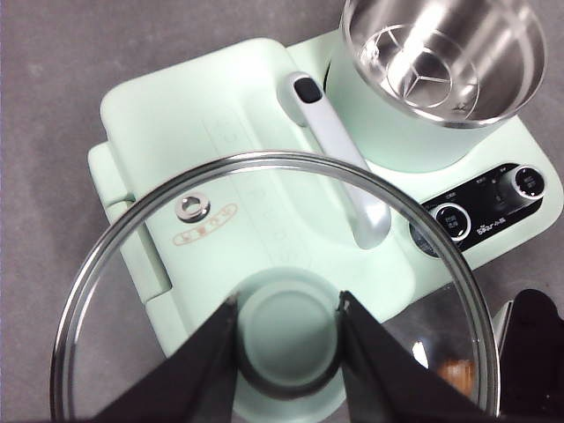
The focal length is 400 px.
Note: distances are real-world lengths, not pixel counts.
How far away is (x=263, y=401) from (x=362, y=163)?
0.193 meters

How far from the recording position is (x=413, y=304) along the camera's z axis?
37.8 centimetres

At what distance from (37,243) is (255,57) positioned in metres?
0.255

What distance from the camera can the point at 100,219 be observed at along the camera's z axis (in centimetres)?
37.4

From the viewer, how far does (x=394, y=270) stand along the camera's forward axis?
0.296 m

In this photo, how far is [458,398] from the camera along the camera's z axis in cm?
7.0

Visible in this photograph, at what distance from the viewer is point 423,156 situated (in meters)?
0.323

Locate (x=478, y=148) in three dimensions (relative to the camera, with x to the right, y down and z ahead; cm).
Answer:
(17.6, -5.9, 37.2)

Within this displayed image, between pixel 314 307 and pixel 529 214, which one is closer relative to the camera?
pixel 314 307

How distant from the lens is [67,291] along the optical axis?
0.352 m

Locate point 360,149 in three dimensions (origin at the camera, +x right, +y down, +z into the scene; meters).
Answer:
(0.063, -0.055, 0.349)

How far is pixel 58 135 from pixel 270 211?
245 millimetres

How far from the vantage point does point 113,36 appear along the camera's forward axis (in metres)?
0.437

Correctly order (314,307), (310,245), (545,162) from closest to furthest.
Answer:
1. (314,307)
2. (310,245)
3. (545,162)

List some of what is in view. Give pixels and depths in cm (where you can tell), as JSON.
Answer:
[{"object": "glass lid", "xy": [159, 256]}, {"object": "pot", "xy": [441, 84], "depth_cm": 35.8}]

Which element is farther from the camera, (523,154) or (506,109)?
(523,154)

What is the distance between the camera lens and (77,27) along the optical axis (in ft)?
1.433

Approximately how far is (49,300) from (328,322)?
0.324 meters
